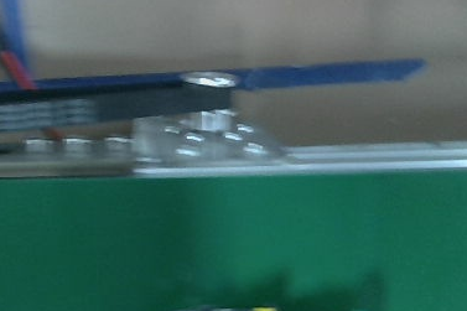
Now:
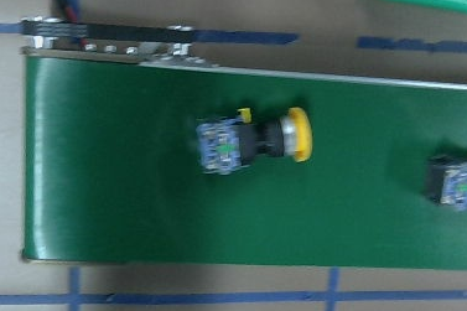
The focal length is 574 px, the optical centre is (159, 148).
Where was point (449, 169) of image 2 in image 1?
out of view
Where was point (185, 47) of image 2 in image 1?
[219, 117]
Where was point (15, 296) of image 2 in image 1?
out of view
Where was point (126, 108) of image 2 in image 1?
[116, 255]
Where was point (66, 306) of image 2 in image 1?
out of view
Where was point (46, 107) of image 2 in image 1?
out of view
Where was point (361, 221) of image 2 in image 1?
out of view
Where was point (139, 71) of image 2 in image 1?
[134, 186]
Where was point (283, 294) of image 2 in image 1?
out of view
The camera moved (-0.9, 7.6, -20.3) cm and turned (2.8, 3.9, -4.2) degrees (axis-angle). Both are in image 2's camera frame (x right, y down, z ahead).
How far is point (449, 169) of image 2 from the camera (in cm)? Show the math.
In image 1: out of view, so can't triangulate
Depth ≈ 43.3 cm
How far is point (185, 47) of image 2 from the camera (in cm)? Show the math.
In image 1: (219, 117)
Lens distortion: small
Without the rotation = (219, 117) rotated by (-2.8, -3.9, 4.2) degrees = (181, 148)
Parallax in y = 148 − 47 = 101 px
Pixels from centre = 148 − 148 = 0 px
Depth = (focal length × move down − pixels from centre × move ahead) / parallax = (574 × 7.6 − 0 × (-20.3)) / 101 = (4362.4 − 0) / 101 = 4362.4 / 101 = 43.2 cm
